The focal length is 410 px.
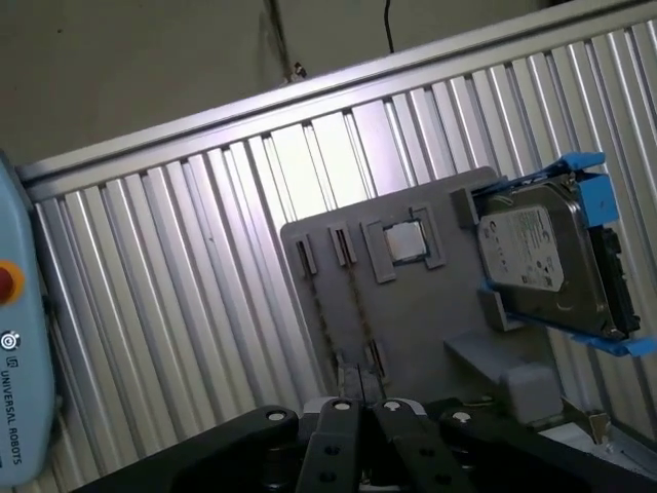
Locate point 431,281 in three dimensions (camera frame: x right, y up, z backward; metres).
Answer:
(0.094, -0.028, -0.371)

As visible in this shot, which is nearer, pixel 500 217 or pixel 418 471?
pixel 418 471

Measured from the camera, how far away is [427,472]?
79mm

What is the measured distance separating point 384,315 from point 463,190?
0.130 meters

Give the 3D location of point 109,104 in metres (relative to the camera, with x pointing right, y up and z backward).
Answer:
(-0.629, 0.419, -1.150)

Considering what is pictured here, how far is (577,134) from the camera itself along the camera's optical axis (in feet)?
1.247

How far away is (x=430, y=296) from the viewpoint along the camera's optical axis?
372mm

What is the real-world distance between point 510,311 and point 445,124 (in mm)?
179

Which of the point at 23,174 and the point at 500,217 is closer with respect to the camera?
the point at 500,217

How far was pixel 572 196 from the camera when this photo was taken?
0.230m

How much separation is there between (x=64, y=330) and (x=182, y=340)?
0.111 m

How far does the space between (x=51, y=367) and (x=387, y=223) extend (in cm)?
31.7

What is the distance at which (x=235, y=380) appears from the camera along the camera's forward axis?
1.237 feet

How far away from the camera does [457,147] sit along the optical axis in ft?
1.239

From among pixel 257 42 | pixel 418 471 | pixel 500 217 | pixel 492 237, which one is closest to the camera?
pixel 418 471

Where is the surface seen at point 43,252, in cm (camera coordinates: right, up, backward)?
(-26.5, -0.1, -37.3)

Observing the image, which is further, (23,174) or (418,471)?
(23,174)

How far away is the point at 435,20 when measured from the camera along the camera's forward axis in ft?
3.256

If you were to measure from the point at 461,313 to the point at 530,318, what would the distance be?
0.069m

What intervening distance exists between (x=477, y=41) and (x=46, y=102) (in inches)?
49.40

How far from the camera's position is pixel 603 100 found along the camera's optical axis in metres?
0.381

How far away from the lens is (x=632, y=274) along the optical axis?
383 mm

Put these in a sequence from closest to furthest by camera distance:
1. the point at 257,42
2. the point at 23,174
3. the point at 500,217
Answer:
1. the point at 500,217
2. the point at 23,174
3. the point at 257,42
